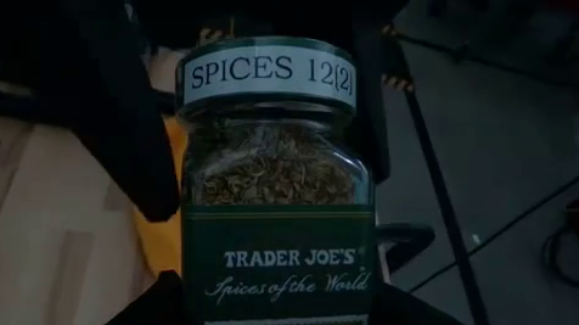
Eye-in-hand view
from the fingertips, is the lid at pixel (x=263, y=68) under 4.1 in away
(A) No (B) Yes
B
